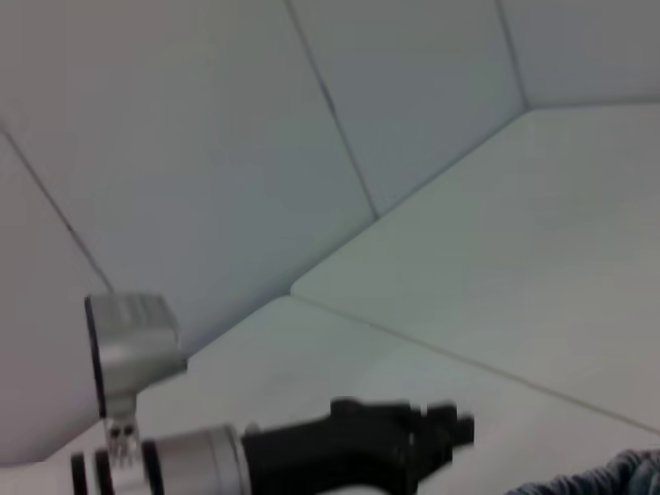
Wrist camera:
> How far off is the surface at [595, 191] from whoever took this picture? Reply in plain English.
It's about 786 mm away.
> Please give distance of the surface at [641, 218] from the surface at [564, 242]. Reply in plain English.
Approximately 85 mm.
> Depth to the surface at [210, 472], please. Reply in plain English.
Estimated at 332 mm.
